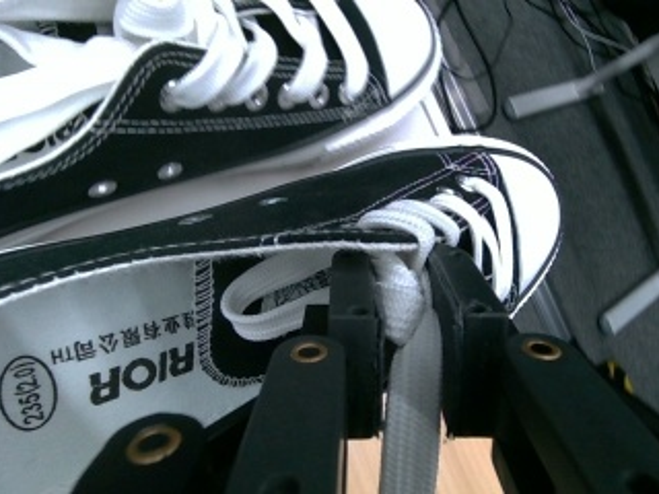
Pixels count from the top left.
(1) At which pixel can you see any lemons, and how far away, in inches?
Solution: I can't tell, because I don't see any lemons.
(2) What's the depth to the white shoelace @ (408,350), in inches?
Solution: Roughly 3.3 in.
(3) Report the depth value at pixel (359,350). Report lengths in inches.
Solution: I'd estimate 3.0 in.
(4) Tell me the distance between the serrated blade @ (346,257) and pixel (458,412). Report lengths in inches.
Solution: This photo doesn't show any serrated blade.
